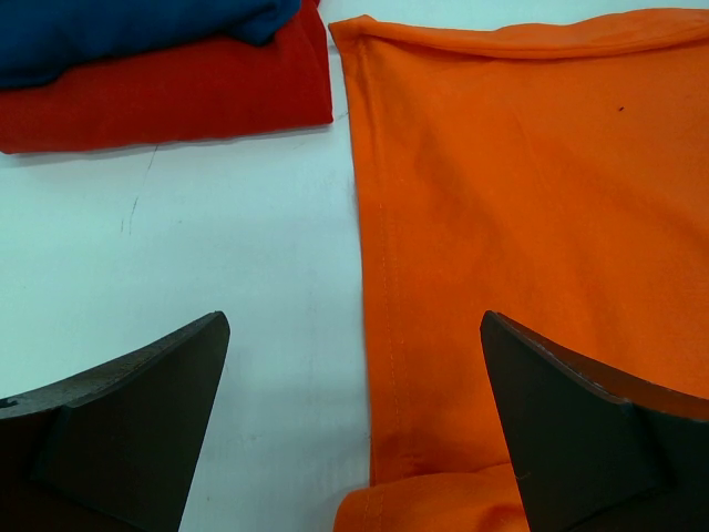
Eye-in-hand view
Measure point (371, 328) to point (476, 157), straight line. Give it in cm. ~11.3 cm.
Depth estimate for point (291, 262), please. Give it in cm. ~22.5 cm.
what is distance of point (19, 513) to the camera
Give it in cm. ~6.4 cm.
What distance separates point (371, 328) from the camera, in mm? ~208 mm.
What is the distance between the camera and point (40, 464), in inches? ~2.5 in.
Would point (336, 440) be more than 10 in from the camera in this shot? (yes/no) No.
